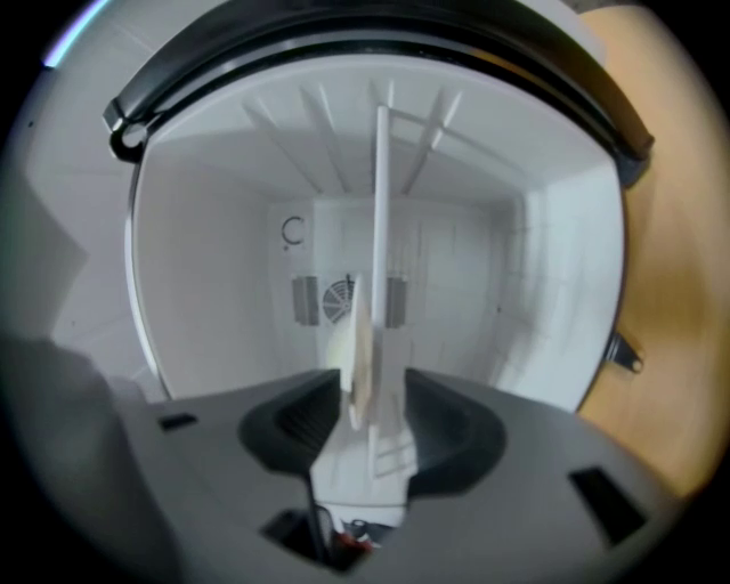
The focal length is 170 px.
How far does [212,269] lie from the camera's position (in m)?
0.154

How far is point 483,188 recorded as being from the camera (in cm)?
17.6

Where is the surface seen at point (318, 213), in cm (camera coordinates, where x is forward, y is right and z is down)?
(25.7, -7.7, -12.0)

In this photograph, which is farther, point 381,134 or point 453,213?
point 453,213

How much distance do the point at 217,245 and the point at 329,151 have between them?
0.159 m

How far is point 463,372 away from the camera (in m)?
0.297

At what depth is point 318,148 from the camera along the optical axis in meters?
0.121

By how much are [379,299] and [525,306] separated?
0.217 m

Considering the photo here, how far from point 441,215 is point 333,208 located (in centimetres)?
17.1

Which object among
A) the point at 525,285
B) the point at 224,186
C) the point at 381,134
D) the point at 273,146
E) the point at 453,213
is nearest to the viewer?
the point at 381,134

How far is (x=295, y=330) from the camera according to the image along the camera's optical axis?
298 millimetres

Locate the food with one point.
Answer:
(339, 345)

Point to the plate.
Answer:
(362, 354)

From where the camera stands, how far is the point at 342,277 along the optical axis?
0.902 feet

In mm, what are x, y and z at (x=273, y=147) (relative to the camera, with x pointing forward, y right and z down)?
(110, -79, -118)

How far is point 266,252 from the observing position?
0.852 ft

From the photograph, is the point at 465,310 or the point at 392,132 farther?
the point at 465,310

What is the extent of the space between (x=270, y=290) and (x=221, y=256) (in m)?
0.121

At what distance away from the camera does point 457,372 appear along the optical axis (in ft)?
0.977
